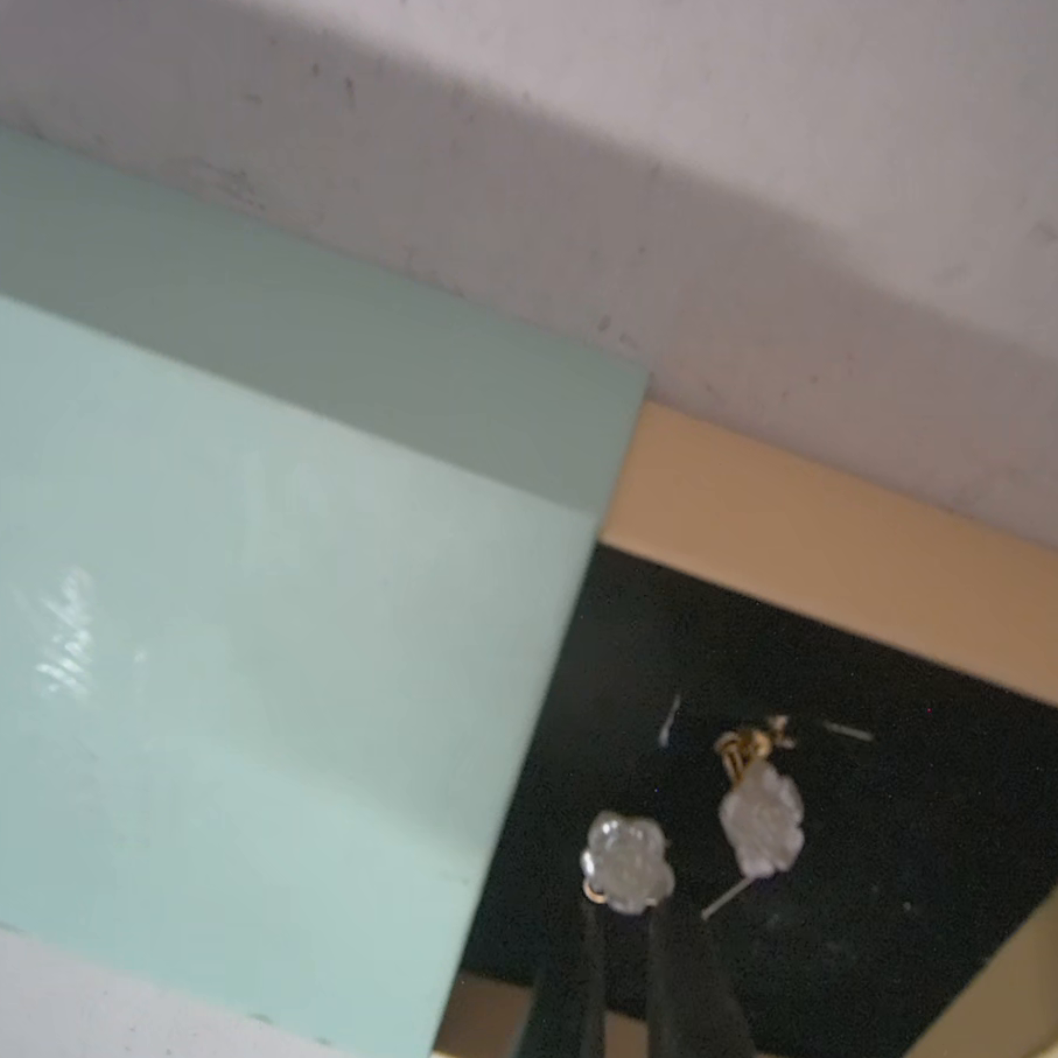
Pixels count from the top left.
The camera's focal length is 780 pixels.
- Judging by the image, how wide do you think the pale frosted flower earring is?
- I'd put it at 1.2 cm.
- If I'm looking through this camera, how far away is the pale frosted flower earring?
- Its depth is about 10.6 cm.
